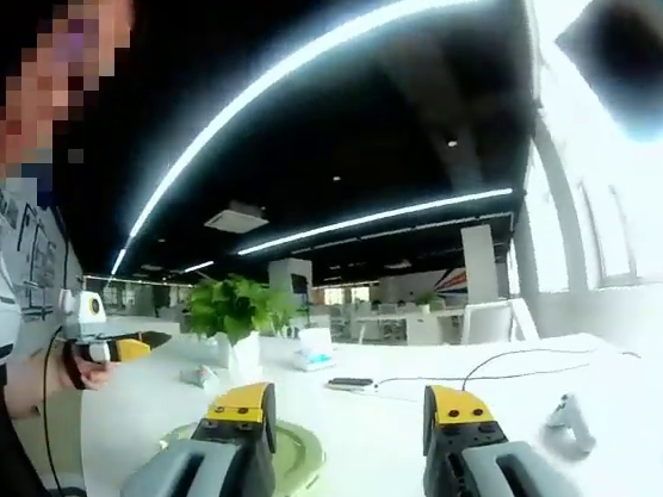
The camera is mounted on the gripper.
The surface at (283, 358) lies at roughly 0.944 m from the camera.
Of the surface at (469, 115) and the worktop seen at (371, 452), the more remote from the camera is the surface at (469, 115).
The range from the camera to the surface at (466, 163) is 2.890 m.
Between the surface at (426, 364) and the food storage container seen at (296, 452), the one closer to the camera is the food storage container seen at (296, 452).
The camera is separated from the surface at (276, 379) by 0.640 m.
The z-distance from the camera to the surface at (502, 390) is 0.377 m.
Relative to the camera, the surface at (397, 181) sits at a depth of 3.379 m.
